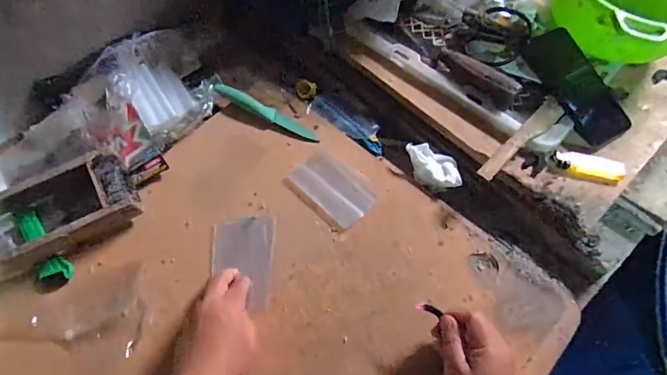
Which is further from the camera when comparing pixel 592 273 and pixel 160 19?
pixel 160 19

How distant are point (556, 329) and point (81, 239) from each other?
58.0 centimetres

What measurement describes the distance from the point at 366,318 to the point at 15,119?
0.551 meters

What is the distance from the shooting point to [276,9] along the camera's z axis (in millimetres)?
634

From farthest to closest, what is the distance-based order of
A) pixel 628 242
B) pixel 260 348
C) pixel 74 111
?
pixel 74 111, pixel 628 242, pixel 260 348

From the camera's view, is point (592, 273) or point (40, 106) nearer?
point (592, 273)

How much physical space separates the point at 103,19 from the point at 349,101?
36.8cm

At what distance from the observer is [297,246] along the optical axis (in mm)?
504

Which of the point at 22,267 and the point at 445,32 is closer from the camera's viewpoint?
the point at 22,267

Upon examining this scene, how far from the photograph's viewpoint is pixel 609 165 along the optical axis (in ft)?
1.637

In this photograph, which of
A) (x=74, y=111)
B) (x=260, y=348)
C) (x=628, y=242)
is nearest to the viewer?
(x=260, y=348)

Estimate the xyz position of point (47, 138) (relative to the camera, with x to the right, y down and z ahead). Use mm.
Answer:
(-392, -68, 568)

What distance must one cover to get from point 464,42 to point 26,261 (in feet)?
2.131

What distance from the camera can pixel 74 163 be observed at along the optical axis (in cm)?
50.2

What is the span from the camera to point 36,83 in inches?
22.48

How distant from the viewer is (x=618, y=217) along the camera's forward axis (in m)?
0.528

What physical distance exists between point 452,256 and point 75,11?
58.9 centimetres

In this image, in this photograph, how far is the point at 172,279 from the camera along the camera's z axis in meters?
0.492

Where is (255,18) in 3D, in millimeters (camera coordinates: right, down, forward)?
(-121, -262, 642)

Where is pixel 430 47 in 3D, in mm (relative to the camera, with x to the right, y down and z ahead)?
(136, -197, 583)

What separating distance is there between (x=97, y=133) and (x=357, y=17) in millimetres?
403

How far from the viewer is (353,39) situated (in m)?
0.618

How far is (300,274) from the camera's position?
19.23 inches
